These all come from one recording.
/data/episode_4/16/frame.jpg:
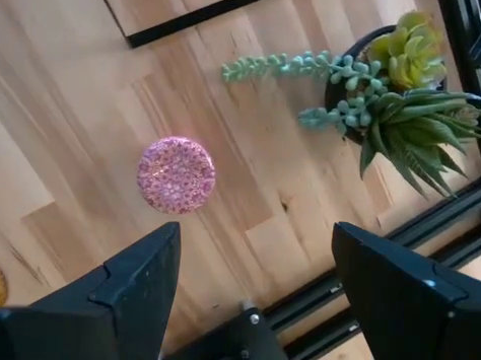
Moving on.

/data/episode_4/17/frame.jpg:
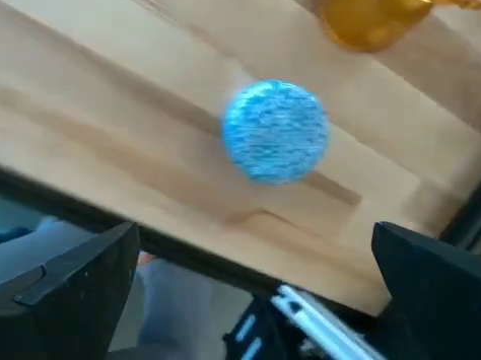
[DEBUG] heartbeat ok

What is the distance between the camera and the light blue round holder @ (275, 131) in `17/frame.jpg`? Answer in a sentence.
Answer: The scene depth at the light blue round holder @ (275, 131) in `17/frame.jpg` is 0.189m.
